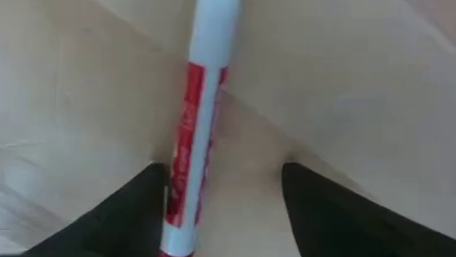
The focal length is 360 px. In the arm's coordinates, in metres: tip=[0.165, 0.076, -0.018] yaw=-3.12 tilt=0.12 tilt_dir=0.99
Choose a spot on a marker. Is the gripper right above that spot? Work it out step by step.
Marker: pixel (195, 122)
Going straight down, the gripper lands at: (225, 173)
Error right in the picture ≈ -0.010 m
Error up in the picture ≈ 0.023 m
Picture right, in the arm's axes = (cos(yaw), sin(yaw)) = (cos(-3.12), sin(-3.12)) = (-1.000, -0.022)
Picture up, in the arm's axes = (-sin(yaw), cos(yaw)) = (0.022, -1.000)
Move = error right * picture right + error up * picture up = -0.010 * (-1.000, -0.022) + 0.023 * (0.022, -1.000) = (0.011, -0.023) m
Target = tip + move = (0.165, 0.076) + (0.011, -0.023) = (0.176, 0.053) m
Distance to move = sqrt(0.011^2 + (-0.023)^2) = 0.025 m
Lined up (within 0.02 m)? 0.025 >= 0.02, so no
